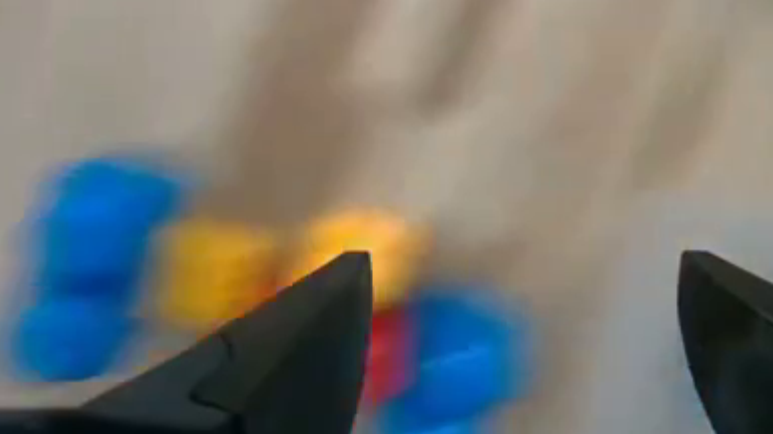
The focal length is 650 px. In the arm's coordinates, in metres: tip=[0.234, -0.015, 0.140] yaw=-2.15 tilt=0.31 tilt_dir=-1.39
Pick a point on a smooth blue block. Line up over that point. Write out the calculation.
Smooth blue block: at (71, 337)
Where the gripper would land: (411, 165)
Offset right in the image ~ -0.110 m
Offset up in the image ~ -0.041 m
Image right, in the arm's axes = (cos(yaw), sin(yaw)) = (cos(-2.15), sin(-2.15)) = (-0.547, -0.837)
Image up, in the arm's axes = (-sin(yaw), cos(yaw)) = (0.837, -0.547)
Move = offset right * image right + offset up * image up = -0.110 * (-0.547, -0.837) + (-0.041) * (0.837, -0.547) = (0.026, 0.114) m
Target = tip + move = (0.234, -0.015) + (0.026, 0.114) = (0.260, 0.099) m
Length of the move = sqrt(0.026**2 + 0.114**2) = 0.117 m
Lined up before moving (within 0.02 m)? 0.117 >= 0.02, so no
